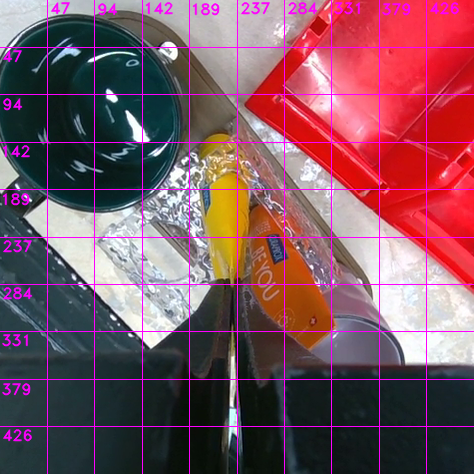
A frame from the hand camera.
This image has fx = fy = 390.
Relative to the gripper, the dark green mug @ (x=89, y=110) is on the left.
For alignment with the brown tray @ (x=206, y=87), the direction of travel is left.
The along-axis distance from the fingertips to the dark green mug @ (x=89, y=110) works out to 14.3 centimeters.
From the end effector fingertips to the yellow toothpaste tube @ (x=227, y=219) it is 2.8 centimeters.
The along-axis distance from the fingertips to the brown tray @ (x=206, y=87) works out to 15.9 centimeters.
